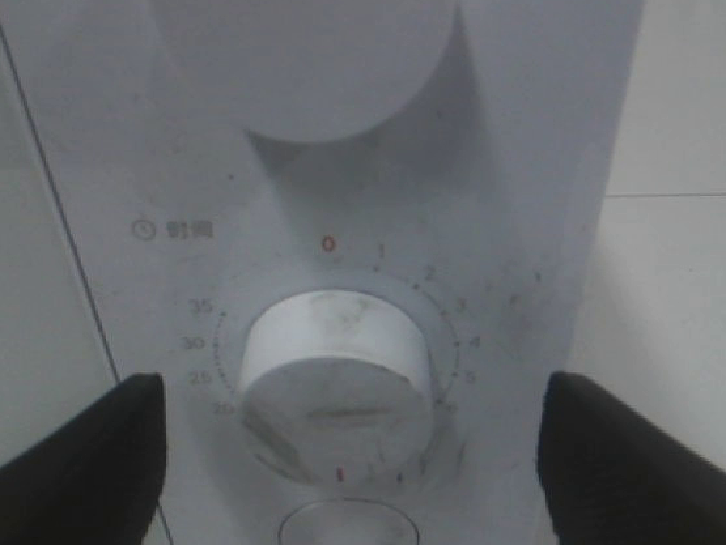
From the camera, how far is the spot at pixel x=281, y=75? [mm] Format: JSON
Answer: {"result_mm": 84}
For this image, is the camera closer to the power knob at x=302, y=39 or not, when compared with the spot at pixel x=338, y=175? Format: JSON
Answer: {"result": true}
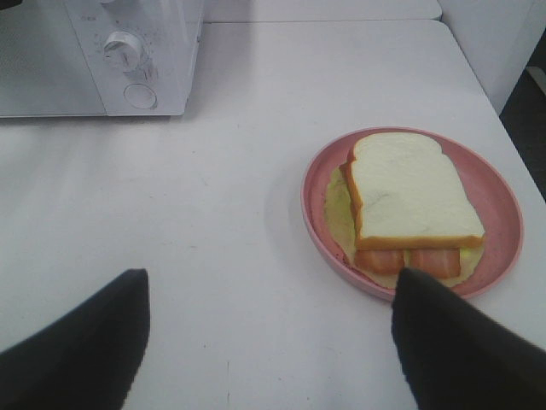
From the camera, how far is the round pink dish at x=313, y=206? [mm] Format: JSON
Answer: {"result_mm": 429}
For this image, is the camera closer to the sandwich at x=409, y=191 or not, when compared with the spot at pixel x=163, y=130? Format: JSON
Answer: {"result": true}
